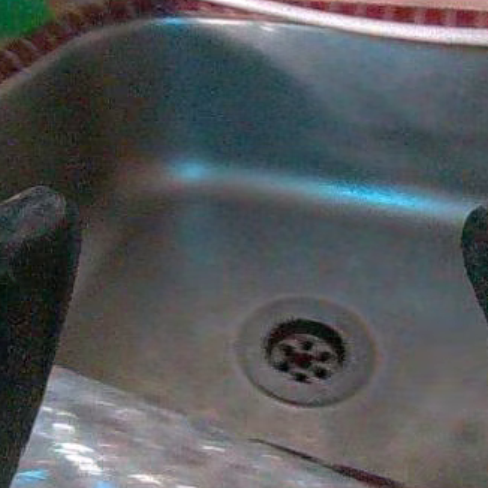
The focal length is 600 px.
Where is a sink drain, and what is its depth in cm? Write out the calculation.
Position in the image: (304, 346)
Opposite edges: (240, 351), (373, 351)
Apparent span = 373 - 240 = 133 px
True span ≈ 8.0 cm
Depth = focal length · true span / apparent span = 600 · 8.0 / 133 = 36.1 cm
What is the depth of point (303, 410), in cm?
33.4
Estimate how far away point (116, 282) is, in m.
0.42
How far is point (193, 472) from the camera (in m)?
0.12
